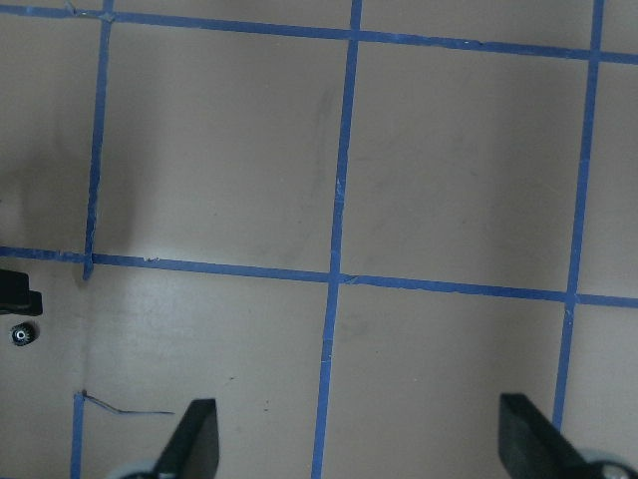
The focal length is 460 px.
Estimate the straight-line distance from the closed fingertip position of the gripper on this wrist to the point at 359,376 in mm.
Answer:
320

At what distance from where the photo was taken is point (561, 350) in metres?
0.47

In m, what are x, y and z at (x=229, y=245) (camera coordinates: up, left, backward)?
(-0.006, 0.091, -0.462)

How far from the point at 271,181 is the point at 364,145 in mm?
98

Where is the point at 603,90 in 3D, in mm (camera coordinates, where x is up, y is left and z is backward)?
(147, -278, -454)

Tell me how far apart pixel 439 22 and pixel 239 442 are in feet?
1.52

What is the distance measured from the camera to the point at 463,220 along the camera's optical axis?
46.1cm

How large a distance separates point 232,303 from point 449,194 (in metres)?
0.24

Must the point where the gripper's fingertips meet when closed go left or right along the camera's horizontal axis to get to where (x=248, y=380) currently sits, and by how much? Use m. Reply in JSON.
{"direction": "left", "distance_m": 0.085}

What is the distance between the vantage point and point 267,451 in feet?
1.55

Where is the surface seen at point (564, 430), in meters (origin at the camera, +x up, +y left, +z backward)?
(-0.195, -0.248, -0.471)

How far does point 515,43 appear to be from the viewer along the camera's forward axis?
45.2 cm

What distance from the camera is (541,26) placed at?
0.45 m

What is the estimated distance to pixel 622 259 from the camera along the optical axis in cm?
46.2

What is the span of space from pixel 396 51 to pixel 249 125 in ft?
0.53

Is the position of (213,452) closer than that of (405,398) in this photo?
Yes

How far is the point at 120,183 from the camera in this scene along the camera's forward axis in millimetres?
460

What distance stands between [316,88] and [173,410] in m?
0.35

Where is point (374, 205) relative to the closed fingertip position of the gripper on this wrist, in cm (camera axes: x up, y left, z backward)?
(9.2, -4.1, -30.0)

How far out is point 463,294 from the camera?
0.46m

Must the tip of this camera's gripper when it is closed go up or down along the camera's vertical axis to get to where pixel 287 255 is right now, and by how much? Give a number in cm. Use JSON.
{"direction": "up", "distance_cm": 4.1}

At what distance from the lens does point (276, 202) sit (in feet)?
1.51

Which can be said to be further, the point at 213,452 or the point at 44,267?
the point at 44,267

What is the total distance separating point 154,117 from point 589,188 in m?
0.44
